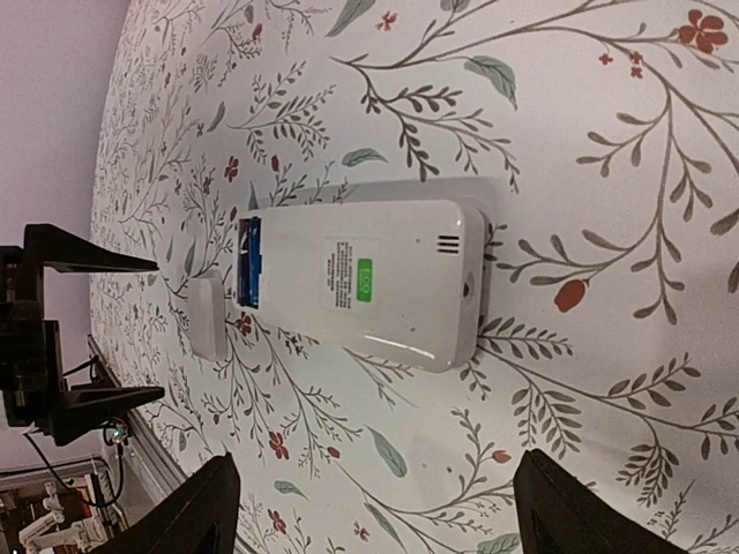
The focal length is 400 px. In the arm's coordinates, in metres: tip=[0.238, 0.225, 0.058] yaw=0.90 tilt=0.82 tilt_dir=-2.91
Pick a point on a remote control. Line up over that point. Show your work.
Remote control: pixel (370, 283)
Going straight down, the gripper lands at: (465, 425)
Offset right in the image: about -0.025 m
Offset up in the image: about 0.051 m
Image right, in the arm's axes = (cos(yaw), sin(yaw)) = (cos(0.90), sin(0.90)) = (0.622, 0.783)
Image up, in the arm's axes = (-sin(yaw), cos(yaw)) = (-0.783, 0.622)
Move = offset right * image right + offset up * image up = -0.025 * (0.622, 0.783) + 0.051 * (-0.783, 0.622) = (-0.055, 0.012) m
New position = tip + move = (0.238, 0.225) + (-0.055, 0.012) = (0.183, 0.237) m
Distance to move = sqrt((-0.055)^2 + 0.012^2) = 0.056 m
Lined up already (within 0.02 m)? 0.056 >= 0.02, so no
